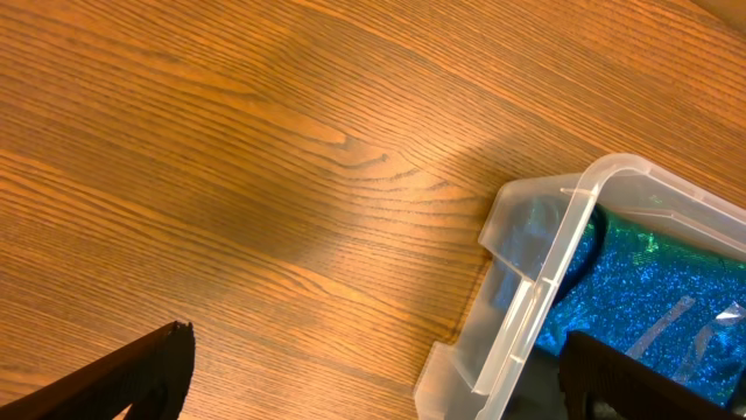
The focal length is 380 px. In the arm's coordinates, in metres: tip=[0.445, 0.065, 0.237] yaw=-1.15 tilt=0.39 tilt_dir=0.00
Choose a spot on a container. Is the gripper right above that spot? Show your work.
Container: at (537, 260)
Where the gripper would land: (328, 222)
Offset right in the image: about 0.124 m
Offset up in the image: about -0.010 m
Image right, in the arm's axes = (cos(yaw), sin(yaw)) = (cos(-1.15), sin(-1.15)) = (0.408, -0.913)
Image up, in the arm's axes = (-sin(yaw), cos(yaw)) = (0.913, 0.408)
Move = offset right * image right + offset up * image up = 0.124 * (0.408, -0.913) + (-0.010) * (0.913, 0.408) = (0.041, -0.117) m
Target = tip + move = (0.445, 0.065) + (0.041, -0.117) = (0.486, -0.052) m
Length of the move = sqrt(0.041^2 + (-0.117)^2) = 0.124 m
Lined up (within 0.02 m)? 0.124 >= 0.02, so no
